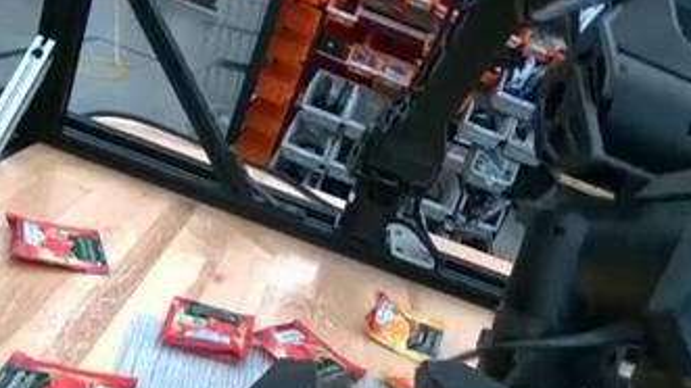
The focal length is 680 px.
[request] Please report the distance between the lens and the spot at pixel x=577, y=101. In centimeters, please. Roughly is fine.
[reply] about 30 cm
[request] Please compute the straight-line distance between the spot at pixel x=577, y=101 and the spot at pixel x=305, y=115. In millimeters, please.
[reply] about 2081 mm
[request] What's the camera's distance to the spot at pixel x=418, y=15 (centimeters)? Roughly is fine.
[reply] about 239 cm
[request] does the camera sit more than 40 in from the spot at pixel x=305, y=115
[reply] yes
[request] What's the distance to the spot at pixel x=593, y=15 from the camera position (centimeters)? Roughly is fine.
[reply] about 33 cm
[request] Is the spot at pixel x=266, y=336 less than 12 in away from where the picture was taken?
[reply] no
